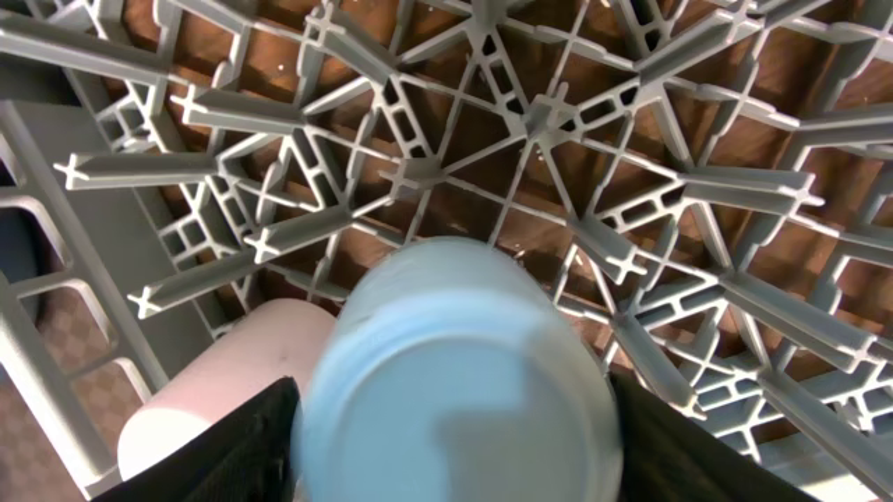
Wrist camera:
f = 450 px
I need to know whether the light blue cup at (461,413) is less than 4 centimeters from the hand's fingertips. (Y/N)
Y
